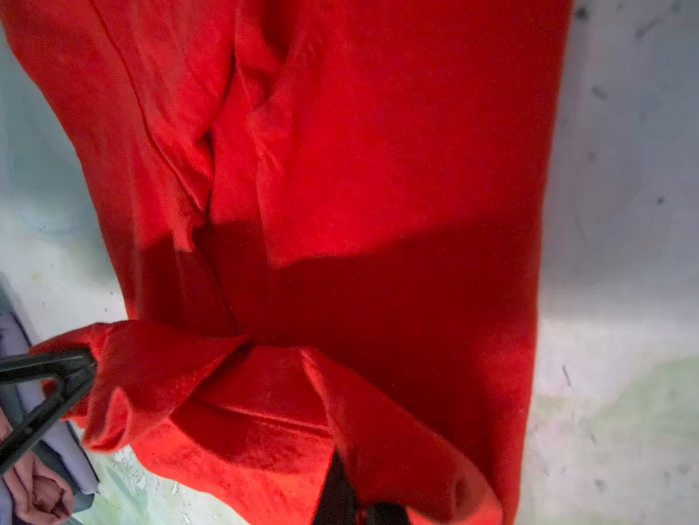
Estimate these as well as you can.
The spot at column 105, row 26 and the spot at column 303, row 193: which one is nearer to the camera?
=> the spot at column 303, row 193
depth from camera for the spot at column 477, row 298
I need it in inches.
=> 4.1 inches
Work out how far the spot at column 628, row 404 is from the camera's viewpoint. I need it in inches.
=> 3.9 inches
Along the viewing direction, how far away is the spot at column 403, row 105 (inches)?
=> 3.9 inches
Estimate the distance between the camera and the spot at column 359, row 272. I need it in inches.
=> 4.6 inches
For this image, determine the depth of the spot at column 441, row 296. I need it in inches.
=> 4.3 inches
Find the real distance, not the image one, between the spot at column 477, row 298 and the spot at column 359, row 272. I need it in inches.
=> 1.7 inches
